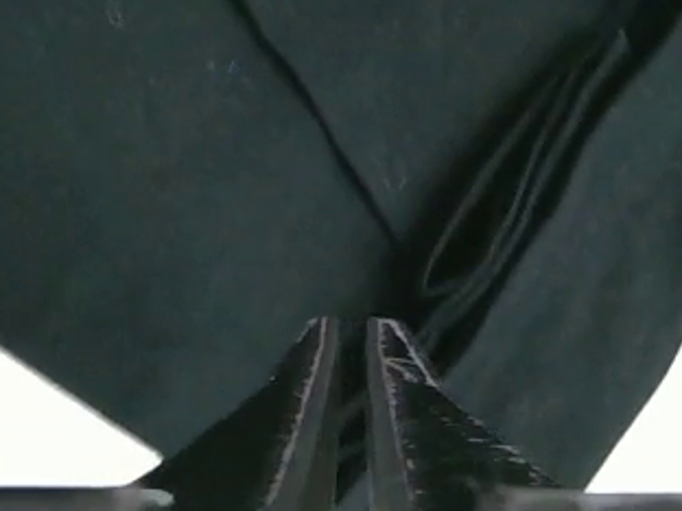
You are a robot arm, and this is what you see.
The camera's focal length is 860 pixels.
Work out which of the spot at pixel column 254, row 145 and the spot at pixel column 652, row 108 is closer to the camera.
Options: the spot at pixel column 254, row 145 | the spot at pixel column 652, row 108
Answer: the spot at pixel column 254, row 145
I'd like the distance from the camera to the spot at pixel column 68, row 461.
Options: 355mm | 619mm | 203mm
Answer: 203mm
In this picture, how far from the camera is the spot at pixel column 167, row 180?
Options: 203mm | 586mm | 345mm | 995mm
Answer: 203mm
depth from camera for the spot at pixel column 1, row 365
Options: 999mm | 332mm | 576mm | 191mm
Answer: 191mm
